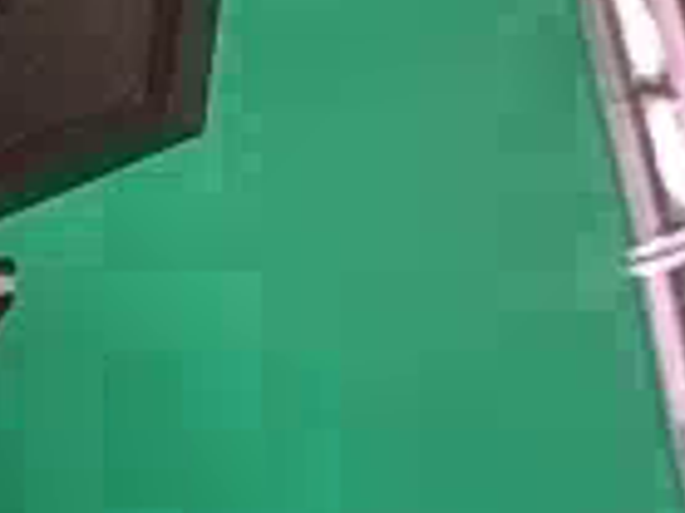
Does pixel [41, 249] lie farther from the camera than pixel [352, 170]?

Nope

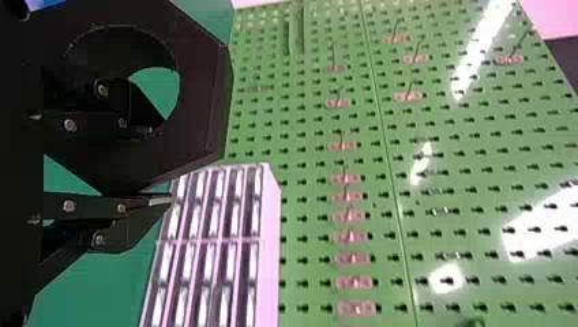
Does pixel [86, 267] lie farther from the camera than pixel [337, 72]?

Nope

